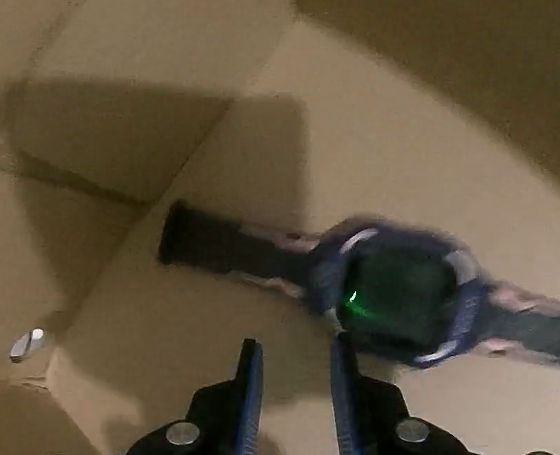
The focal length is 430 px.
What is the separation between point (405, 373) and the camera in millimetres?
146

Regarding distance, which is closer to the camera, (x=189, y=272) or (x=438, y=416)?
(x=438, y=416)

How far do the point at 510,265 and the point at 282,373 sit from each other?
0.310 feet

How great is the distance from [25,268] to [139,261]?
0.054 m

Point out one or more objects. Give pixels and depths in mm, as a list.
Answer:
- box floor (543,409): 129 mm
- wristwatch (395,302): 140 mm

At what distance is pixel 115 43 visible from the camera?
0.387ft

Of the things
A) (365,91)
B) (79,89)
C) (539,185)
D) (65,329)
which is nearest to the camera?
(79,89)

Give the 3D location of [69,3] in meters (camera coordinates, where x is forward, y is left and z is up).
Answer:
(0.096, 0.057, 0.061)

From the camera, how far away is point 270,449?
0.157 m

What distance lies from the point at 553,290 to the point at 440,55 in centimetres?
9.4

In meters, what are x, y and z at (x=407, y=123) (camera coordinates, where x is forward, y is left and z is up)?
(0.157, -0.048, 0.040)

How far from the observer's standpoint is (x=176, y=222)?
17.2 cm

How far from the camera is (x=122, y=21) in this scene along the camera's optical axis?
0.114 metres

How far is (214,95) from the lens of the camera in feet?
0.558

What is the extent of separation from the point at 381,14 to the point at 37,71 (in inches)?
4.47

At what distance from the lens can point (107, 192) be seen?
156 millimetres

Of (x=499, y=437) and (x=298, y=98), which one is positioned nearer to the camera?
(x=499, y=437)

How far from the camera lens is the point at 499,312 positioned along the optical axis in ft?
0.435
